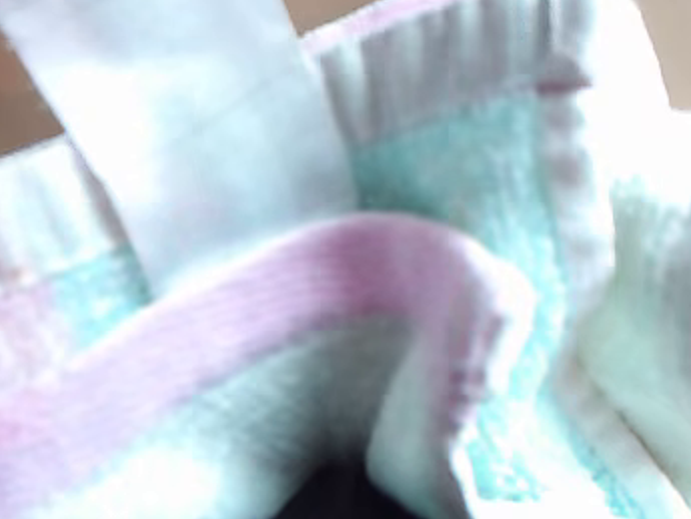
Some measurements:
<question>Find the depth of the tea towel @ (283, 399). Give it in inches. Round it.</question>
<answer>4</answer>
<question>distance camera the point at (211, 171)
Give it in inches. Round it.</question>
<answer>4</answer>
<question>How far is the point at (605, 213) from me, looking through this camera in inches? Round it.</question>
<answer>4</answer>
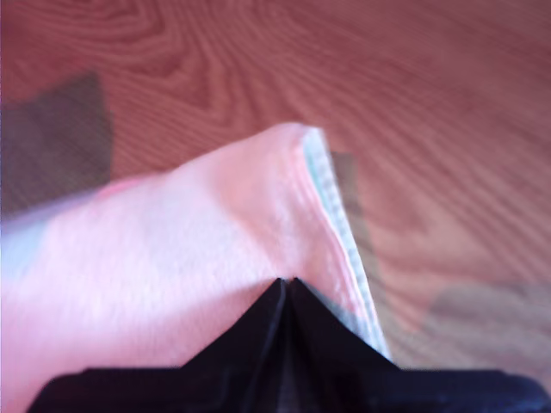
<question>Find the depth of the cloth @ (189, 249). Give it in inches. Round it.</question>
<answer>6</answer>
<question>distance camera the point at (108, 64)
Give it in inches. Round it.</question>
<answer>8</answer>
<question>How far is the point at (258, 216) from me, looking through this camera in inches? Round it.</question>
<answer>6</answer>
